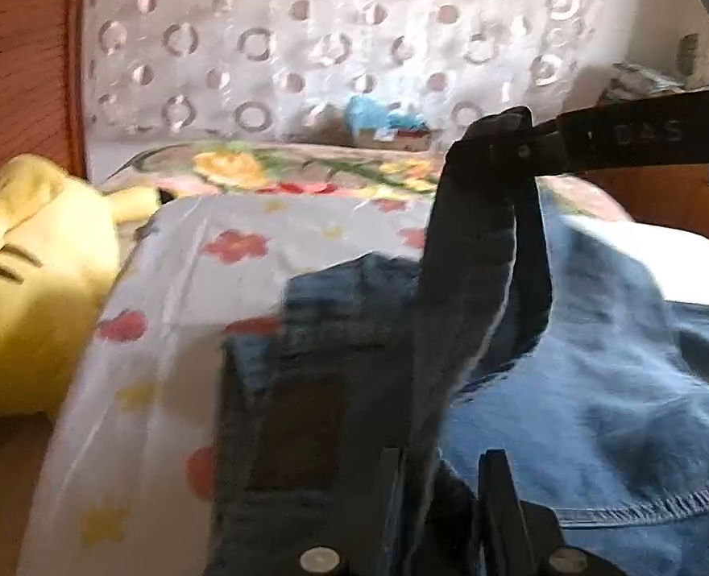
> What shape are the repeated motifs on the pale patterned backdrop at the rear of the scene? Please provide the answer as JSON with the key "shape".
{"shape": "circular"}
> distance camera the flowered bed sheet at <167, 319>
31 cm
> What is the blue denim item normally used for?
It is a garment that is normally worn as clothing.
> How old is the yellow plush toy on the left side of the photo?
The age of the plush toy cannot be determined from the photo.
